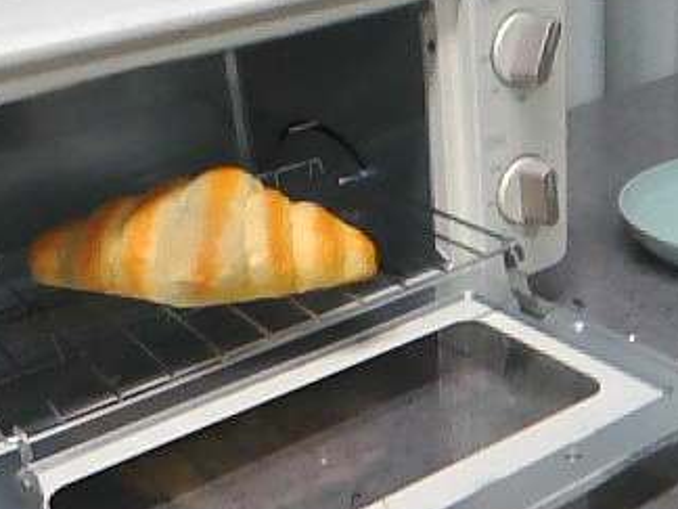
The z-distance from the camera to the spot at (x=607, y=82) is 1011 millimeters.
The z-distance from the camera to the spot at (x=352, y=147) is 577 millimeters.
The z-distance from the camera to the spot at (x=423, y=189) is 541 millimeters.
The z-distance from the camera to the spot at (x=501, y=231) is 534 millimeters.
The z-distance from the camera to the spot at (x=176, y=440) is 422 millimeters.
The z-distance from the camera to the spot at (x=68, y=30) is 377 millimeters.
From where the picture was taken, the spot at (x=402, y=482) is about 436 millimeters away.
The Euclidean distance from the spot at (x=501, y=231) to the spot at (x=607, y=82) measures 530 millimeters.
